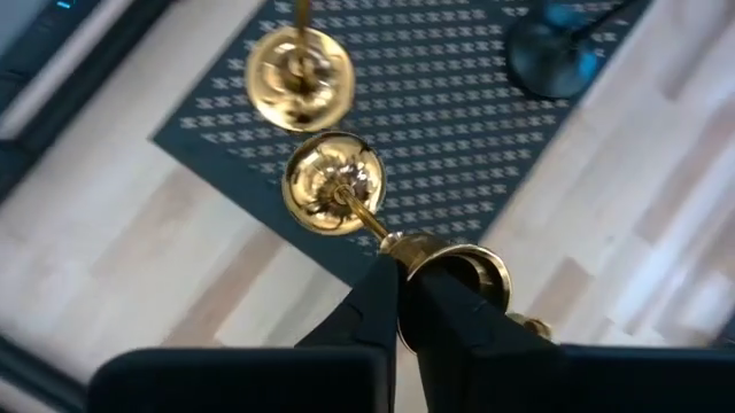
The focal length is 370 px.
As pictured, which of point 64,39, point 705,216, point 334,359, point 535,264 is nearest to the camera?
point 334,359

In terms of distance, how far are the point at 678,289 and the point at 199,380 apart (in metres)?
0.596

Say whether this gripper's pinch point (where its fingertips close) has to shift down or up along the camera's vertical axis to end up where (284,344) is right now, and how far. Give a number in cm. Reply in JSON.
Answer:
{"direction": "down", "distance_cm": 11.9}

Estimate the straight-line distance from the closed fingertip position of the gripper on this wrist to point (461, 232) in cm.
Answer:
16.5

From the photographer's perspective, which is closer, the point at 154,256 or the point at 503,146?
the point at 503,146

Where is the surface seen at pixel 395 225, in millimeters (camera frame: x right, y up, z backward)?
(18, -10, -256)

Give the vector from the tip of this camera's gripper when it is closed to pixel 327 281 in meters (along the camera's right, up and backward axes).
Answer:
(-0.054, -0.055, -0.279)

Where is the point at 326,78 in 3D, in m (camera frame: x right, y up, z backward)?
(-0.027, 0.084, -0.235)

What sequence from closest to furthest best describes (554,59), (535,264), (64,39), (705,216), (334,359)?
1. (334,359)
2. (554,59)
3. (64,39)
4. (535,264)
5. (705,216)

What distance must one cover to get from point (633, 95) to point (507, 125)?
294 mm

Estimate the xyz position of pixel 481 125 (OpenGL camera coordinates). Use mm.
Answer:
(80, 61, -266)

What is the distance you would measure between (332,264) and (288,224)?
40mm

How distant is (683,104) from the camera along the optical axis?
1.506ft

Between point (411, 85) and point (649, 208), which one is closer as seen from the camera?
point (411, 85)

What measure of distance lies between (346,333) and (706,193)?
595mm

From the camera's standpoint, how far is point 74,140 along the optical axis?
0.348 meters

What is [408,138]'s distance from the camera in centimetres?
25.7

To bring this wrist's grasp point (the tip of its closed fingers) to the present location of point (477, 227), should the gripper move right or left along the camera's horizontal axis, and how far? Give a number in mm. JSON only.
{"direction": "right", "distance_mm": 67}

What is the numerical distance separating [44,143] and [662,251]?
682 millimetres

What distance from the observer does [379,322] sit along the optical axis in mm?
66

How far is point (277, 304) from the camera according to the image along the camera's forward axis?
0.384m

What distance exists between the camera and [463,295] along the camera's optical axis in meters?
0.077

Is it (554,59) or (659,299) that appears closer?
(554,59)

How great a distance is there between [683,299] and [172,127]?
1.954ft

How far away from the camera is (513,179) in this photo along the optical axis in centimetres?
27.1

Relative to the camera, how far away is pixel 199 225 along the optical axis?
14.58 inches

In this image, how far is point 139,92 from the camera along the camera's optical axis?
0.356m
